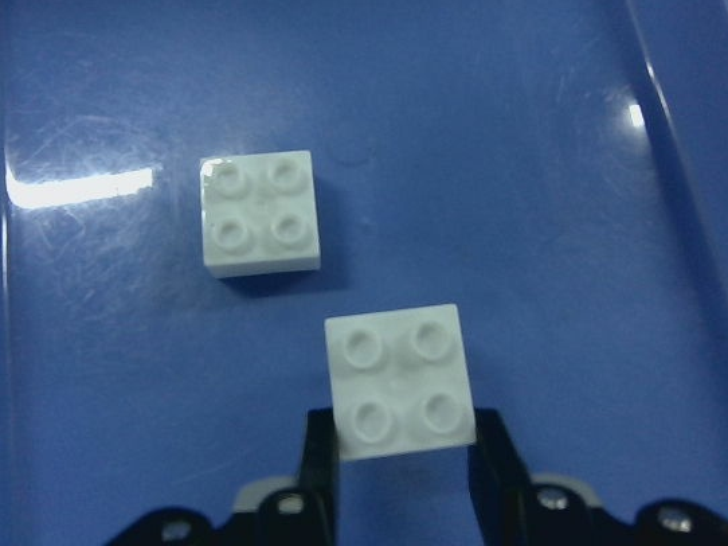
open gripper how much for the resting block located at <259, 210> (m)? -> 0.031 meters
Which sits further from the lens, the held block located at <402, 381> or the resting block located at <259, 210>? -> the resting block
